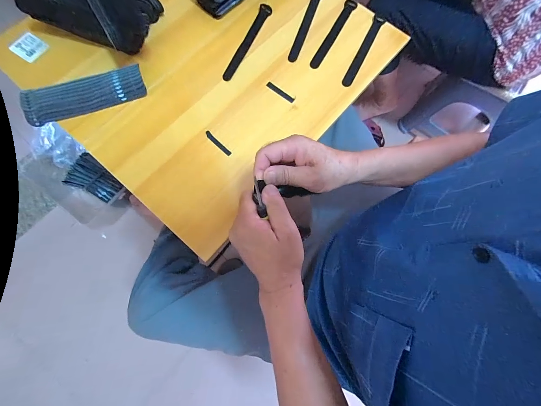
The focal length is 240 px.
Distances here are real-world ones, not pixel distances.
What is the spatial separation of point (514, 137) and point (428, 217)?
0.114 meters

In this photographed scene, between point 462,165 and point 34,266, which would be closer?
point 462,165

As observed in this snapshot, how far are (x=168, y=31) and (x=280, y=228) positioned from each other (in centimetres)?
48.2

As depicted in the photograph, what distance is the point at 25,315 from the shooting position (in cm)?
72.6

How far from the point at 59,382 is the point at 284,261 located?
3.135ft

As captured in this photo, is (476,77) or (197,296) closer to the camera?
(197,296)

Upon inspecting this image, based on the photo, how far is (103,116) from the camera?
0.431 metres

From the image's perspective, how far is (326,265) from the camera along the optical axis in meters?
0.407

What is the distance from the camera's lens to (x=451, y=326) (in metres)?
0.171

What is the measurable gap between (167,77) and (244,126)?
0.579 ft

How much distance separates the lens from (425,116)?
3.125ft

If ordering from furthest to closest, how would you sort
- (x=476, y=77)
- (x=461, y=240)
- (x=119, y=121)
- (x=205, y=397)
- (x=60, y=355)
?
(x=205, y=397) → (x=60, y=355) → (x=476, y=77) → (x=119, y=121) → (x=461, y=240)

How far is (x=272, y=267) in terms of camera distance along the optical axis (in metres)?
0.271

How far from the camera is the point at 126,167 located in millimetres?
407

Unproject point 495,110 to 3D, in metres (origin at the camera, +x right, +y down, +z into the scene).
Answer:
(0.813, -0.333, 0.882)

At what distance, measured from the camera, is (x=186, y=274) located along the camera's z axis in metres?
0.516

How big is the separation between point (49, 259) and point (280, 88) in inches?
35.36

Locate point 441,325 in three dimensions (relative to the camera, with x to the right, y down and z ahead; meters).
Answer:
(0.125, 0.089, 0.178)

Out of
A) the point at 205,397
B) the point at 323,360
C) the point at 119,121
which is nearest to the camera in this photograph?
the point at 323,360

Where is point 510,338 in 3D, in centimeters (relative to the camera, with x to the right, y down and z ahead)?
(13.3, 7.5, 13.6)

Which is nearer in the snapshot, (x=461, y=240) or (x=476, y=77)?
(x=461, y=240)

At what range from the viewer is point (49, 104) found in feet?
1.357

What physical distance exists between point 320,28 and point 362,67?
12.3cm
